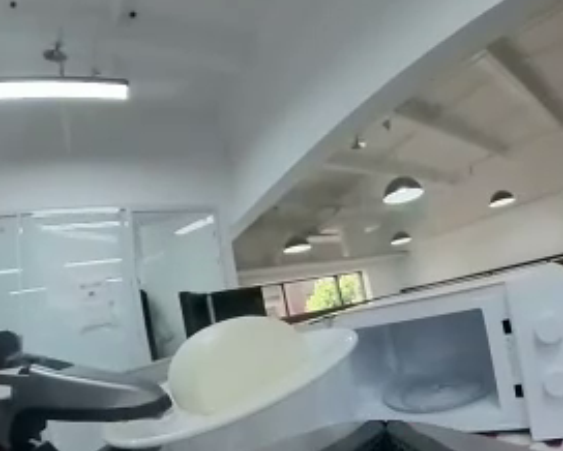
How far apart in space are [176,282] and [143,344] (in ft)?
2.315

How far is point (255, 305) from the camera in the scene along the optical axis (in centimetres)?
207.7

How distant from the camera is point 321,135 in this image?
218.4cm

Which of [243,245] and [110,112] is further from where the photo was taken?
[243,245]

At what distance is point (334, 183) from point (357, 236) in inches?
47.46

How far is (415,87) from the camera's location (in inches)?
64.63

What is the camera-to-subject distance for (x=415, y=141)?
4.325 m

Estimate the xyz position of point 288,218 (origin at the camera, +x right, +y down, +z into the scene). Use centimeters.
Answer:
(12.2, -12.9, 568.1)

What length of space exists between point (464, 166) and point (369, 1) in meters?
4.260

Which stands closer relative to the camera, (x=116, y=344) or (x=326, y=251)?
(x=116, y=344)

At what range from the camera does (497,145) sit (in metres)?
4.359

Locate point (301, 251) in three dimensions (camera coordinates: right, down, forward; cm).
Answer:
(33.7, 45.6, 562.0)

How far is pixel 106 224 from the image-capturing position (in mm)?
3242

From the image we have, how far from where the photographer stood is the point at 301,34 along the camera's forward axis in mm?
2449

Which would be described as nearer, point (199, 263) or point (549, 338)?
point (549, 338)

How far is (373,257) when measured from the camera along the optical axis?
552.6 cm

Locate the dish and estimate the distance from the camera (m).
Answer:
(239, 365), 0.169 m

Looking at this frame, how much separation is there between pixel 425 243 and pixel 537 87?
10.622 ft

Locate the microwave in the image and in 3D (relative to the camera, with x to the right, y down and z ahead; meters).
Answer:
[460,350], at (0.397, 0.290, 0.597)
